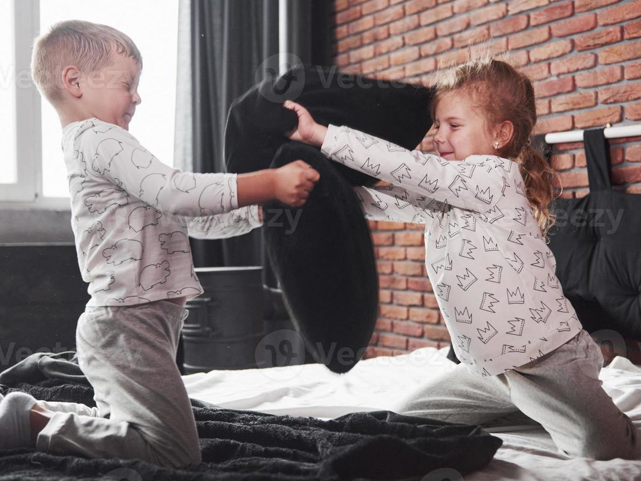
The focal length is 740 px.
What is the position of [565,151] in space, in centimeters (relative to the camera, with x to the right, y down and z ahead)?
(86, -31, 261)

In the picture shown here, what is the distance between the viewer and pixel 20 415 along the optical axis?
121cm

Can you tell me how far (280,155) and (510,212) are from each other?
0.48m

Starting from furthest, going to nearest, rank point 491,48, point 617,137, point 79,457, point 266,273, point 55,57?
point 266,273 > point 491,48 > point 617,137 > point 55,57 > point 79,457

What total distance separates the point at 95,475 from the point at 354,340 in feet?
1.90

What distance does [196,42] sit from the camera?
3615 millimetres

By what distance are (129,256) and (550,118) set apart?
1866 millimetres

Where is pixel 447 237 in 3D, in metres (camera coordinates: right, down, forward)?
(0.26, -0.01, 1.52)

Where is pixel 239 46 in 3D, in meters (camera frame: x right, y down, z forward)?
(-0.41, -0.97, 3.72)

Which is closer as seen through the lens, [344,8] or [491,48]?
[491,48]

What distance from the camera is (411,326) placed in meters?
3.36

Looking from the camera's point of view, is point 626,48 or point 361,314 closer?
point 361,314

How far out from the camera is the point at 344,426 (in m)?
1.35

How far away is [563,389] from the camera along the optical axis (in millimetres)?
1379

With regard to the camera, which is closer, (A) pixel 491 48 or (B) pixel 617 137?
(B) pixel 617 137

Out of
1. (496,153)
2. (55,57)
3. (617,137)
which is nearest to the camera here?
(55,57)

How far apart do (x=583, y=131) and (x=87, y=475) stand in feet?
6.58

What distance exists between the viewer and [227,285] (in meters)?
2.93

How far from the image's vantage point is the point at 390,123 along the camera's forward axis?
5.36 feet

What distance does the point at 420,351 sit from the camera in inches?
101

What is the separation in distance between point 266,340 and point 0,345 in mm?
1217

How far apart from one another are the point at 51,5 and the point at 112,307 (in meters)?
2.57

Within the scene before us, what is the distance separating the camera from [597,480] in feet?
3.85
